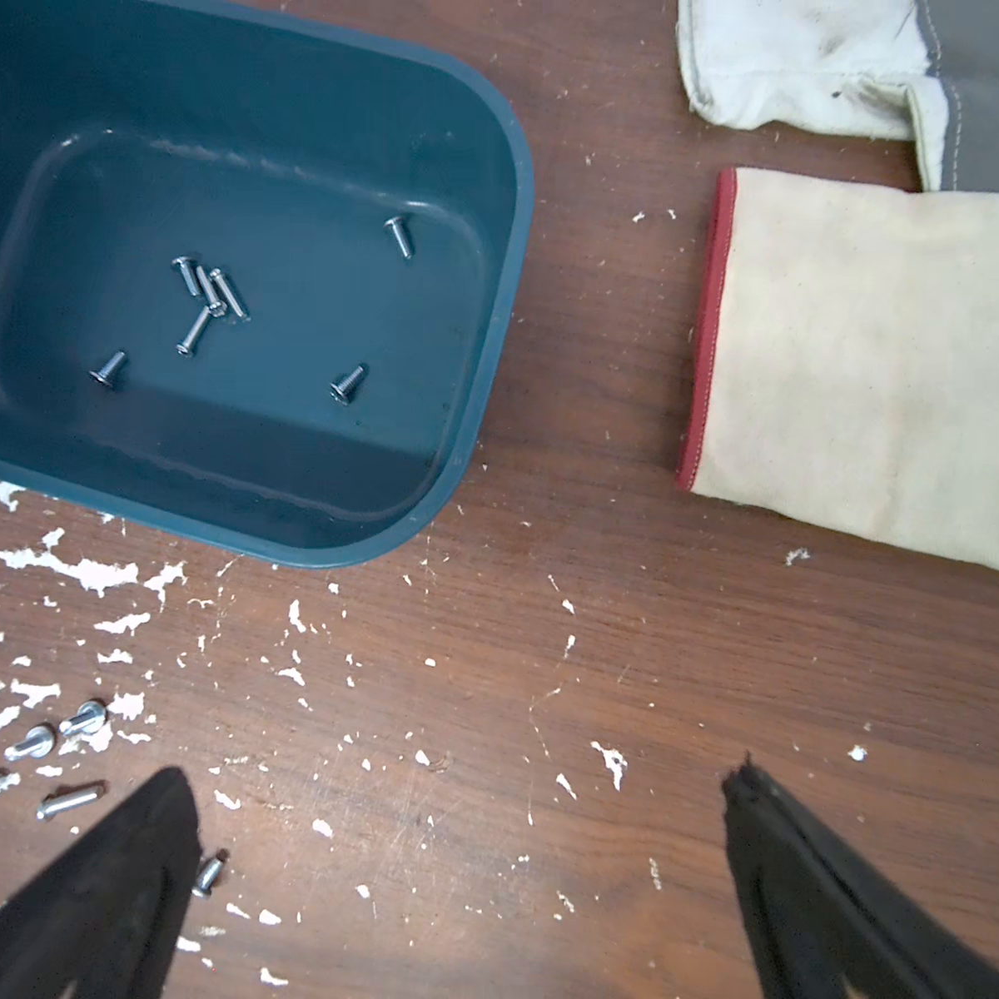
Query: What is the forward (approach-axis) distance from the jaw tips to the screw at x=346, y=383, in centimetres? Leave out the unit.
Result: 16.9
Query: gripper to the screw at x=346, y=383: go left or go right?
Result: left
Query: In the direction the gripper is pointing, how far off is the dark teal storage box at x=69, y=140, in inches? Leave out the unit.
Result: 9.3
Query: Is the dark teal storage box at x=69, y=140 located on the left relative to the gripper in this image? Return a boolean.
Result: True
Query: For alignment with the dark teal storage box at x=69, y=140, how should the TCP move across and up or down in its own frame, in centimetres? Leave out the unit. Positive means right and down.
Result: -18.1, -10.6
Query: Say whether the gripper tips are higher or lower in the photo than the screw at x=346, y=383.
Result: Lower
